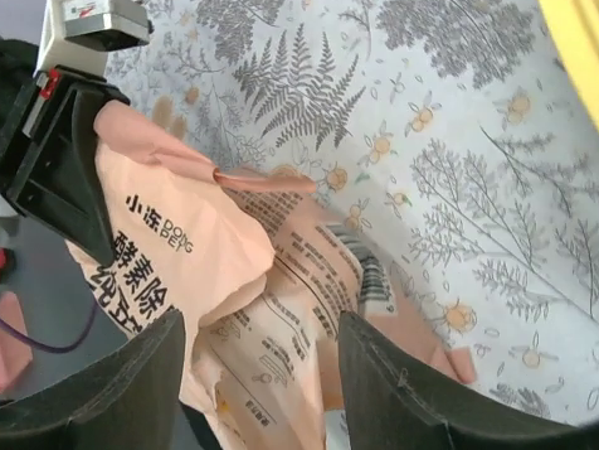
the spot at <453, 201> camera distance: 0.329 m.
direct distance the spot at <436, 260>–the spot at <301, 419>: 0.139 m.
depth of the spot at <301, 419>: 0.260 m.
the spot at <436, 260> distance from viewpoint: 0.331 m.
